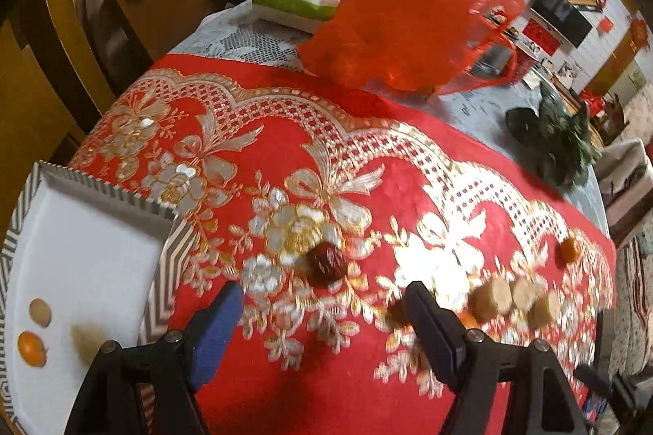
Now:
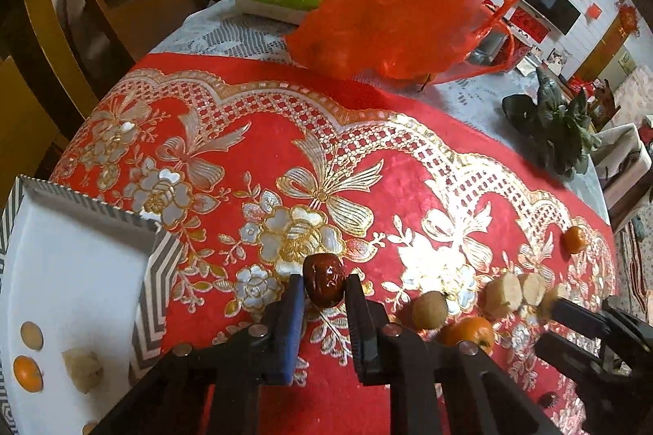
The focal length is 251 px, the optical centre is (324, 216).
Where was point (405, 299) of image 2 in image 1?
[397, 296]
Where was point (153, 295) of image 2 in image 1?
[165, 277]
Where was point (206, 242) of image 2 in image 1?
[217, 232]
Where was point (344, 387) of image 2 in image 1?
[335, 373]
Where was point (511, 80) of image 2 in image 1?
[517, 93]
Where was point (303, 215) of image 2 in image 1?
[307, 212]
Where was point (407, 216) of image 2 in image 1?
[403, 218]
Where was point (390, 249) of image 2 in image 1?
[386, 248]
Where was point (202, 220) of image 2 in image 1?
[214, 212]
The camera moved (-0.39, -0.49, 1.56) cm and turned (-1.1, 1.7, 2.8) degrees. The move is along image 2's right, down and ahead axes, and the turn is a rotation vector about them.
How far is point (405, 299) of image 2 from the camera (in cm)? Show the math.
In image 1: (397, 296)
Lens distortion: too large to triangulate
Depth by eye ≈ 15.0 cm
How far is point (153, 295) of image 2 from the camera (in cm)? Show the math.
In image 1: (165, 277)
Lens distortion: too large to triangulate
Depth by eye ≈ 10.5 cm
